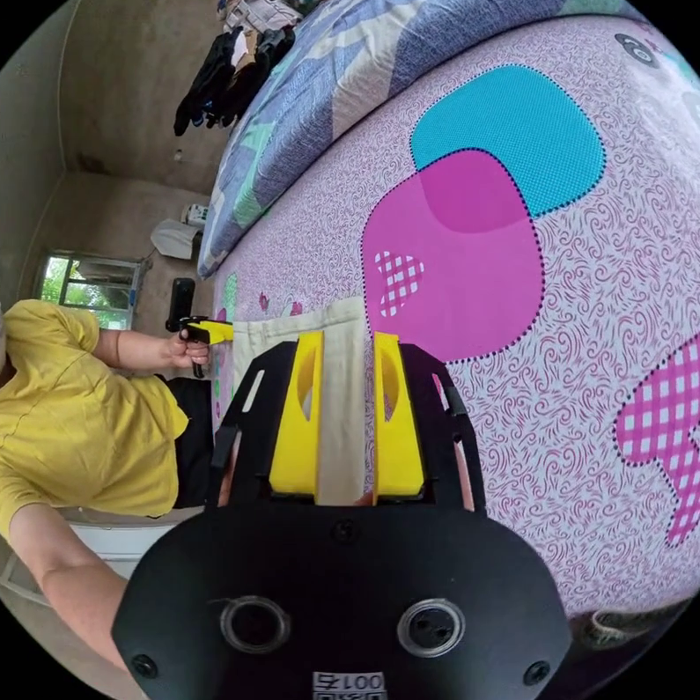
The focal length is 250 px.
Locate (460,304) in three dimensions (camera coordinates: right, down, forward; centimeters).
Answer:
(5.6, -2.3, 11.7)

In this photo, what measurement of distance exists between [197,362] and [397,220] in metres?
0.437

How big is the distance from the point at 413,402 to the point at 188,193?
311.1cm

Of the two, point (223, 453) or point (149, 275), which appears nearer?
point (223, 453)

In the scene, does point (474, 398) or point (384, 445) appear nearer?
point (384, 445)

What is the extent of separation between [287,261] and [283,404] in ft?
0.714

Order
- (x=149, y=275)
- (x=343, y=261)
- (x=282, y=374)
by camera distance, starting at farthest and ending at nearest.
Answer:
(x=149, y=275) → (x=343, y=261) → (x=282, y=374)

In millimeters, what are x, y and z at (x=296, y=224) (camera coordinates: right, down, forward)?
(-60, -138, 250)

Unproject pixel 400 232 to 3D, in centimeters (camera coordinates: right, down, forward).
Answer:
(3.2, -7.4, 14.5)

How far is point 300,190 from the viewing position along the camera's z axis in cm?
24.8

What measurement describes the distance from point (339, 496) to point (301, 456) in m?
0.143

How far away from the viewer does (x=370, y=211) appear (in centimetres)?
16.4

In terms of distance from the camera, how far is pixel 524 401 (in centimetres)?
9.1

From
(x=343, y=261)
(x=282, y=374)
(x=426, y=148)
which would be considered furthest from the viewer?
(x=343, y=261)

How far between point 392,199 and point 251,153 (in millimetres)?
293

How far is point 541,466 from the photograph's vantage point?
0.269 feet

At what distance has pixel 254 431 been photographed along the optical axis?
0.073 m

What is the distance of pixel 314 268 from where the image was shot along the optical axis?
0.216 m

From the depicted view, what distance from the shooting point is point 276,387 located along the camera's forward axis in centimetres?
8.7

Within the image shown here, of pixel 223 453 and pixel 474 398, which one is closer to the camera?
pixel 223 453

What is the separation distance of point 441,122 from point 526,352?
153mm

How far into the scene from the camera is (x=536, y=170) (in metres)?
0.080

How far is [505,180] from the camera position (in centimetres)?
9.3
